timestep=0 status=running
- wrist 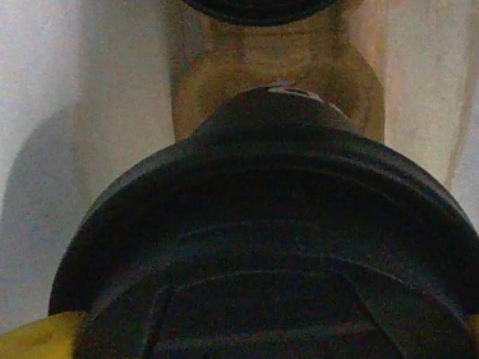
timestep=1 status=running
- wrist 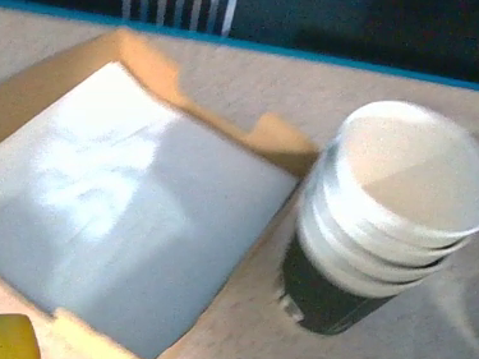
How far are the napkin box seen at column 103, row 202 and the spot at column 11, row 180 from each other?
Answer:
2.6 in
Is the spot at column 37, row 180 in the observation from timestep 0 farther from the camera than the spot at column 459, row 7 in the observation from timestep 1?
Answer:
no
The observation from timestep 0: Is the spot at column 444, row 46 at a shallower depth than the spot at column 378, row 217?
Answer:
no
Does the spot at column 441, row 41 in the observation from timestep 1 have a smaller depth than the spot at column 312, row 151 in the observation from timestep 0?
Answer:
no
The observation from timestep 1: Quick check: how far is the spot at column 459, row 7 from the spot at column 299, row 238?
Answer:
15.9 in
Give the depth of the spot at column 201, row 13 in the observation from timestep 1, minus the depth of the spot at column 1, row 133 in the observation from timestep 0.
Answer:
17.1 in
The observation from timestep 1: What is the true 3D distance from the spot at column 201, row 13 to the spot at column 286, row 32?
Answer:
3.9 in
